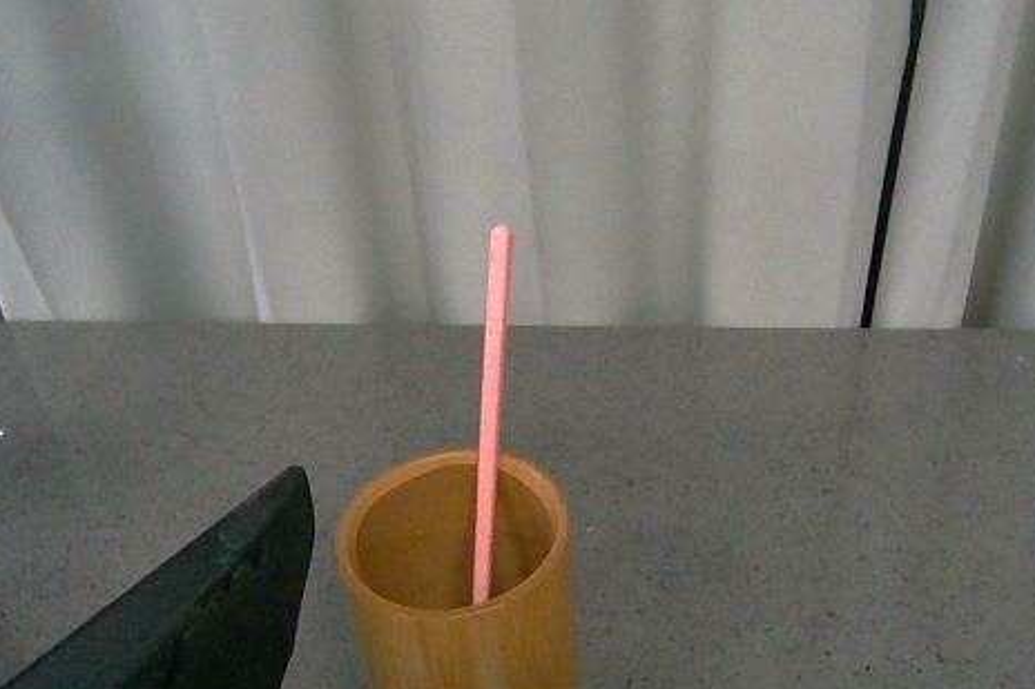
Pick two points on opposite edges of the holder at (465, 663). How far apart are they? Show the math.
Actual span ≈ 7.1 cm
Edges: (362, 642), (574, 630)
Apparent span = √((574 − 362)² + (642 − 630)²) = 212 px
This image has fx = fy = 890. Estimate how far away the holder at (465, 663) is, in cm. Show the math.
Distance from the camera = focal length × actual span / apparent span = 890 × 7.1 / 212 = 29.8 cm
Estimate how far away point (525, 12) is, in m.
0.54
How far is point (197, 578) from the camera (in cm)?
7.8
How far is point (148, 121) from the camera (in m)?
0.65
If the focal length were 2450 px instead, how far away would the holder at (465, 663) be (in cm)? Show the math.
Distance from the camera = focal length × actual span / apparent span = 2450 × 7.1 / 212 = 82.1 cm
